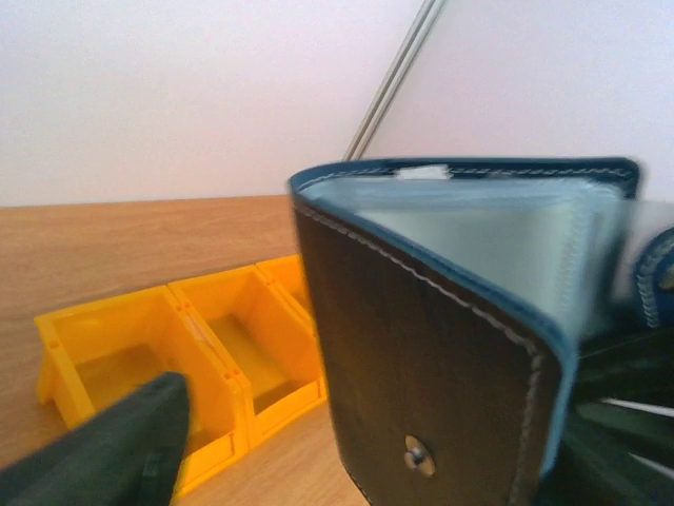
Question: What is the distance between the camera and point (578, 438)?
a) 13.2 cm
b) 6.4 cm
c) 27.2 cm
Answer: b) 6.4 cm

Question: what is distance of point (629, 411) to the camera
a) 6.8 cm
b) 10.9 cm
Answer: b) 10.9 cm

Question: If I'm looking through this camera, how far away is point (549, 96)?
a) 149.7 cm
b) 68.6 cm
Answer: b) 68.6 cm

Question: How far away from the viewer does point (206, 279) sit?
a) 45.8 cm
b) 29.7 cm
c) 70.4 cm
d) 19.3 cm
Answer: a) 45.8 cm

Question: What's the depth of point (647, 129) in this frame?
a) 101.7 cm
b) 61.1 cm
c) 36.8 cm
Answer: b) 61.1 cm

